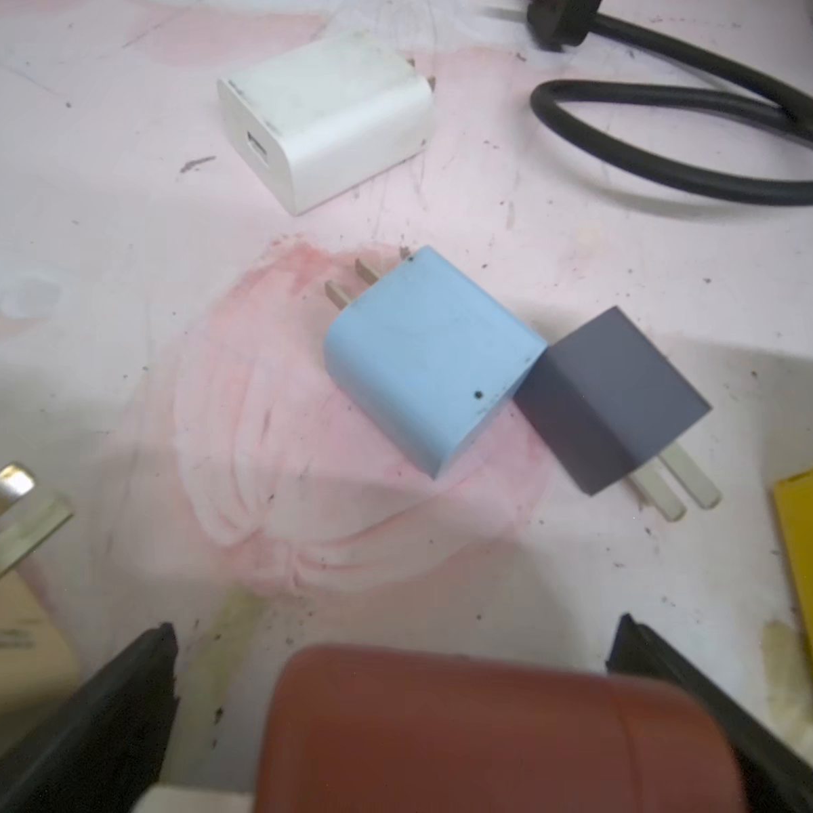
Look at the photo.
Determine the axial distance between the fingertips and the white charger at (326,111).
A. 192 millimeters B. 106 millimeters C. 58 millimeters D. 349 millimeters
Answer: B.
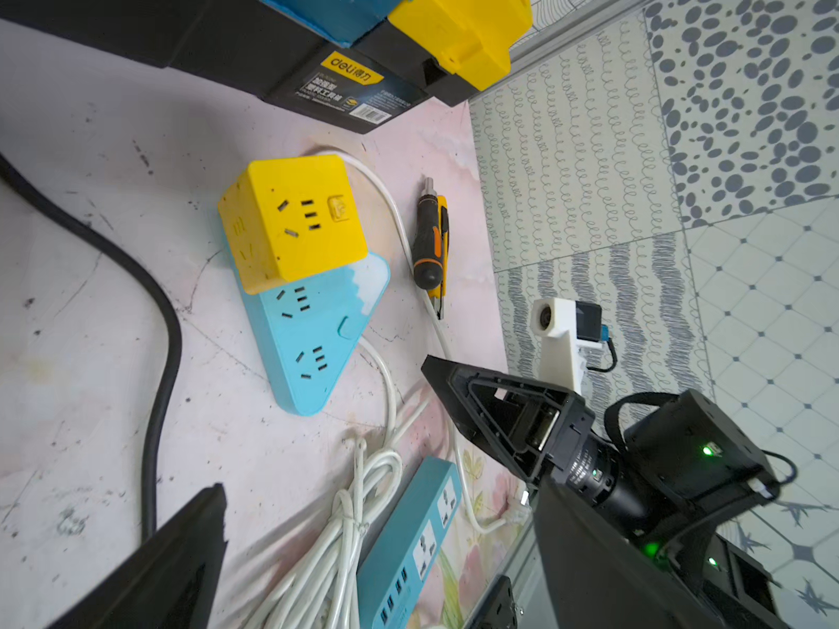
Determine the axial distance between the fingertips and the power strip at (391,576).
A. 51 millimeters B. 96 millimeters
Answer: B.
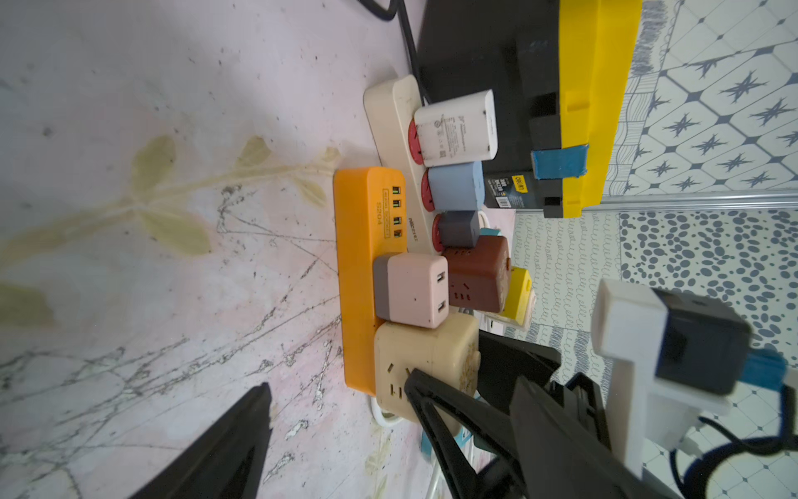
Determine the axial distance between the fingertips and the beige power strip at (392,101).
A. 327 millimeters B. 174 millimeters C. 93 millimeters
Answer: B.
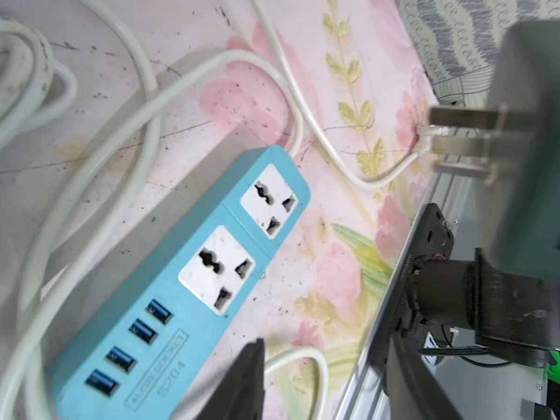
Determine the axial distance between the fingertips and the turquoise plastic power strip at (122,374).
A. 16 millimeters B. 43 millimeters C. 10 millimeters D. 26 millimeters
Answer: D.
